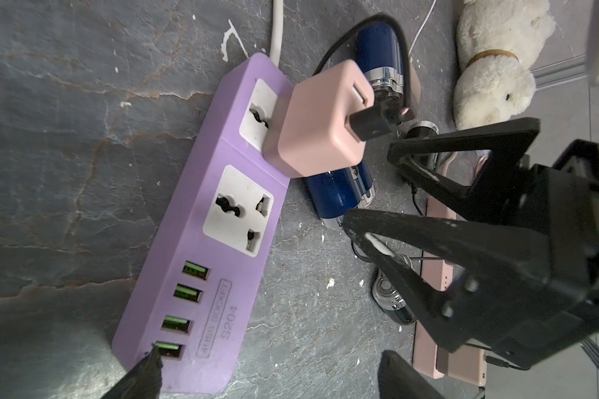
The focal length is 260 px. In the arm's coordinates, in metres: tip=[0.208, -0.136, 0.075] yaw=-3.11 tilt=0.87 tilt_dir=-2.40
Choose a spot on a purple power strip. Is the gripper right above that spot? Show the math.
Purple power strip: at (199, 368)
Spot straight below the gripper: (219, 342)
Offset right in the picture ≈ -0.009 m
Offset up in the picture ≈ -0.009 m
Picture right, in the arm's axes = (cos(yaw), sin(yaw)) = (cos(-3.11), sin(-3.11)) = (-1.000, -0.032)
Picture up, in the arm's axes = (-sin(yaw), cos(yaw)) = (0.032, -1.000)
Move = offset right * picture right + offset up * picture up = -0.009 * (-1.000, -0.032) + (-0.009) * (0.032, -1.000) = (0.009, 0.009) m
Target = tip + move = (0.208, -0.136) + (0.009, 0.009) = (0.217, -0.127) m
Length of the move = sqrt(0.009^2 + 0.009^2) = 0.013 m
Lined up (within 0.02 m)? 0.013 < 0.02, so yes
